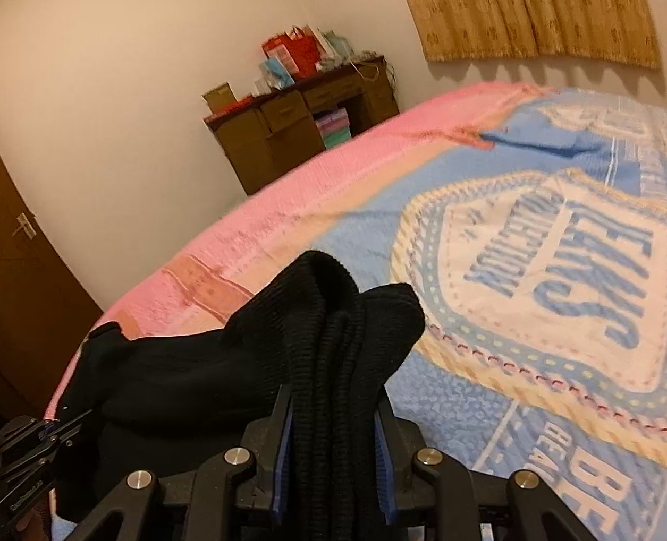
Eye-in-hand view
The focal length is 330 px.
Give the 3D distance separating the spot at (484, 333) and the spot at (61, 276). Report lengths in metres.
1.94 metres.
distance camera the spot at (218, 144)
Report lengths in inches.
77 inches.
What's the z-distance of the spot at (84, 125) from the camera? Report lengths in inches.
53 inches.
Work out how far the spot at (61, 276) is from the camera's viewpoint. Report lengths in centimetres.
133 centimetres.
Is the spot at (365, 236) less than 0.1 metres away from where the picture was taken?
No.
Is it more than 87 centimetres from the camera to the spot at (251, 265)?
No.
